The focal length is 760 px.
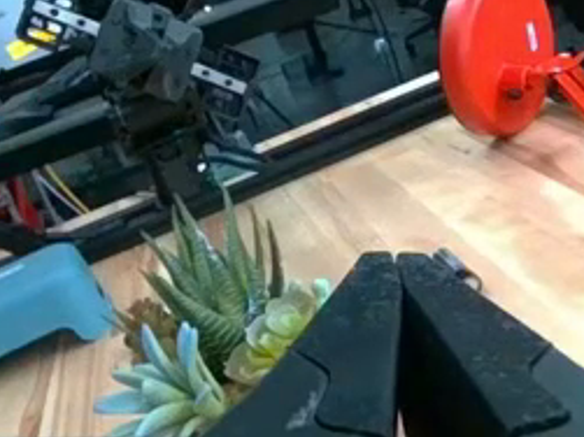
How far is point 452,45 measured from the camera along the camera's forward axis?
0.616m

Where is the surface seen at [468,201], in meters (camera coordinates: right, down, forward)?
(0.139, -0.014, 0.585)

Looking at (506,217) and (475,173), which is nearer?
(506,217)

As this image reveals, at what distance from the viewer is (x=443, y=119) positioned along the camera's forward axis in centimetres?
77.9

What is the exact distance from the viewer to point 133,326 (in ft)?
1.187

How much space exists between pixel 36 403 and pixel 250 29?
804 millimetres

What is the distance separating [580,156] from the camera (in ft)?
1.906

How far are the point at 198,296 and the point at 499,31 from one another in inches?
15.52

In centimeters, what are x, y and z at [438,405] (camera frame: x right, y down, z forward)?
(1.5, 1.9, 8.0)

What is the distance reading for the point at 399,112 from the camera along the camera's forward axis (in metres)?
0.810

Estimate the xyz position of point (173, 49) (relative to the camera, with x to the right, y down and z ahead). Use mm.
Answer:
(-86, -125, 553)

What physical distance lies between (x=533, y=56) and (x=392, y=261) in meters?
0.607

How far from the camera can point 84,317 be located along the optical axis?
1.970ft

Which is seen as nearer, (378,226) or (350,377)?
(350,377)

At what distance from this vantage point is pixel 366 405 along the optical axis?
2.53 inches

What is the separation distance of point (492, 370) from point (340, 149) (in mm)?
721

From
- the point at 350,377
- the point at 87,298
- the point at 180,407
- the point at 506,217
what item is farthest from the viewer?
the point at 87,298

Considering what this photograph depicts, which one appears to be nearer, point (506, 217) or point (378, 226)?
point (506, 217)

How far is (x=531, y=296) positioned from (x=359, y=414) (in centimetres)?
40.4

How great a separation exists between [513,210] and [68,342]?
360 millimetres

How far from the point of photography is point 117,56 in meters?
0.534

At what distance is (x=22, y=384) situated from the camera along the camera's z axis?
577mm

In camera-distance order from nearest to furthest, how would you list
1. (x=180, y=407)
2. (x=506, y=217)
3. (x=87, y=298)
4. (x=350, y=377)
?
(x=350, y=377) → (x=180, y=407) → (x=506, y=217) → (x=87, y=298)
